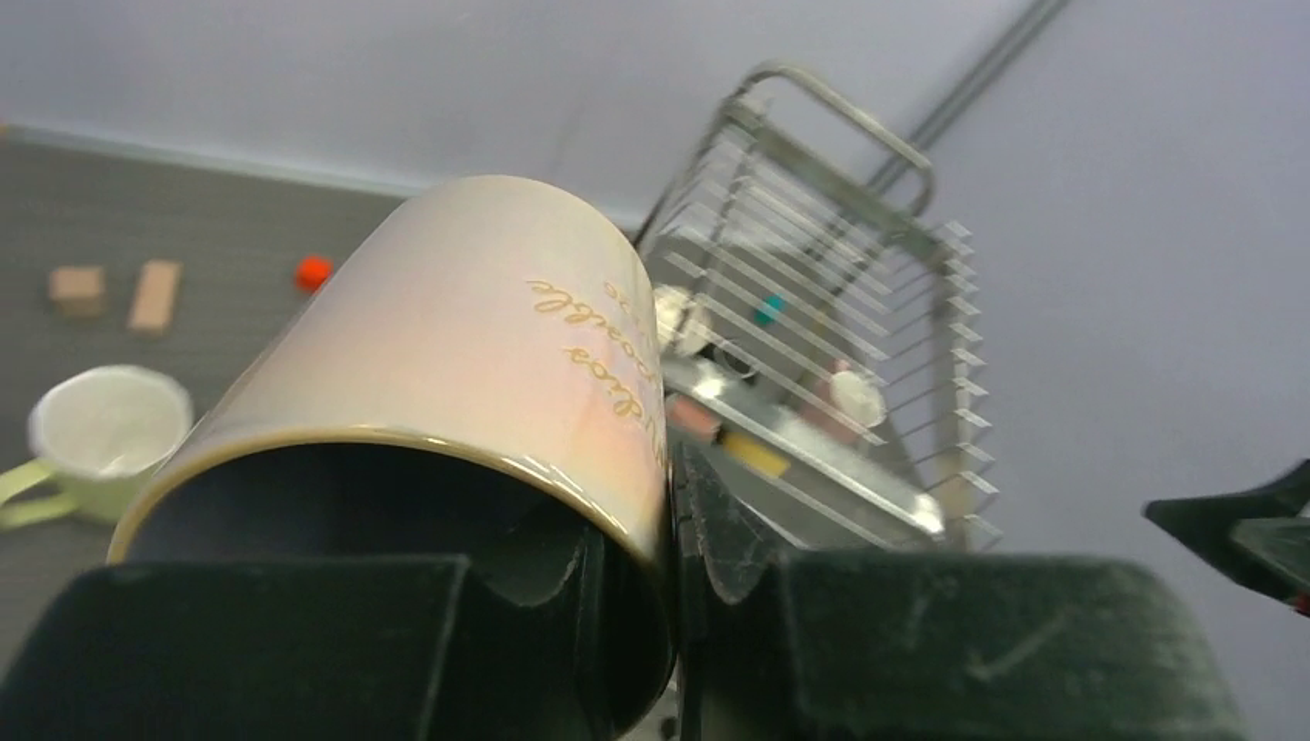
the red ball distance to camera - 68.5cm
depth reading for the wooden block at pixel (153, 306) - 59.8cm
